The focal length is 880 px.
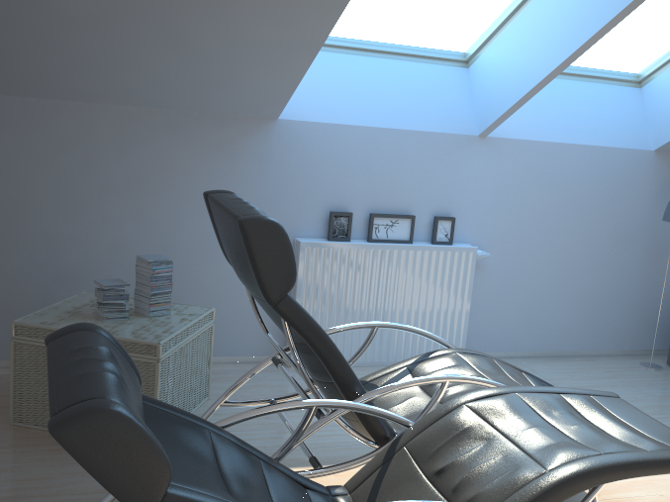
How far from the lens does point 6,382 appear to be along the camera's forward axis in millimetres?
4777

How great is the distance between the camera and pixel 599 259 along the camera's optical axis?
6.13 m

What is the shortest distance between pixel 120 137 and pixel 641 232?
3637mm

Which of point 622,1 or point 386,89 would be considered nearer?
point 622,1

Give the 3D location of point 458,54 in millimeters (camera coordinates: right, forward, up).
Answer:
(815, 5783, 1286)

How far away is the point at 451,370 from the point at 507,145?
88.0 inches

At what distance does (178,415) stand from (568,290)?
13.1 feet

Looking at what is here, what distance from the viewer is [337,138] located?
5352mm

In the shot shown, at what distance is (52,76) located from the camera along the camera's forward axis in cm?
457

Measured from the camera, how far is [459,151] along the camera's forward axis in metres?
5.62

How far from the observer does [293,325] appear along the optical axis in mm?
3161

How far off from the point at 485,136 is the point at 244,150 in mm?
1574

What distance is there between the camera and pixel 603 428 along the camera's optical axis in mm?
2911

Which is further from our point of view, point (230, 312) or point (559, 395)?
point (230, 312)

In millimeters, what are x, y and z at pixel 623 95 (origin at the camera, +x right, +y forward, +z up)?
(2047, 6171, 1101)

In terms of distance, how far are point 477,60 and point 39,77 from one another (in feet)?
8.82

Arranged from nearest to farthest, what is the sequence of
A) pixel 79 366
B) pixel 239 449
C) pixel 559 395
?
pixel 79 366 → pixel 239 449 → pixel 559 395

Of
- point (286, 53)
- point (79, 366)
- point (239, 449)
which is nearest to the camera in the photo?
point (79, 366)

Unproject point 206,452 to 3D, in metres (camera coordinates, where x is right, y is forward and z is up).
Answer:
(-0.38, 2.61, -0.60)

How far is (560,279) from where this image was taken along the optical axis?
6057mm

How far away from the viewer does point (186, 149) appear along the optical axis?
5.09m

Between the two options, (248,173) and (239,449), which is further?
(248,173)

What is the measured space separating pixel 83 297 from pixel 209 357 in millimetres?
729
